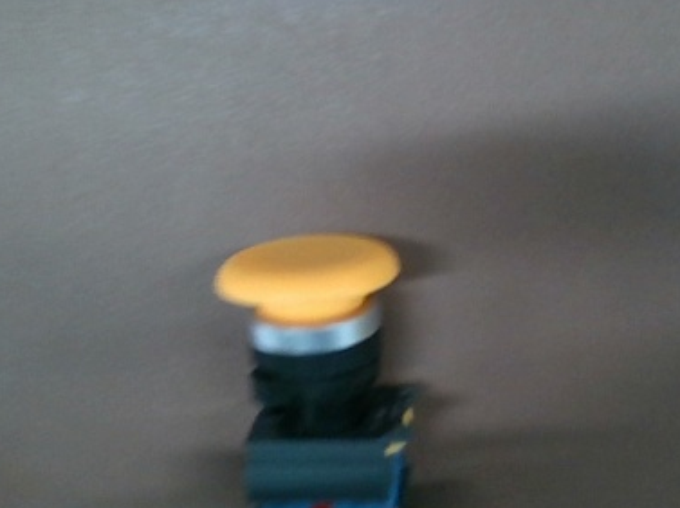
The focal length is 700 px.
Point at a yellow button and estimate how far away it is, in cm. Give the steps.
Position in the image: (309, 271)
Edge pixels: (215, 290), (400, 269)
Size in the image = sqrt((400 - 215)^2 + (290 - 269)^2) = 186 px
Physical size: about 4.1 cm
Depth = focal length * physical size / size in the image = 700 * 4.1 / 186 = 15.4 cm
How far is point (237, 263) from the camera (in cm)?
15.9
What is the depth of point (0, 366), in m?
0.186
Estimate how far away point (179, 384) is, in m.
0.183
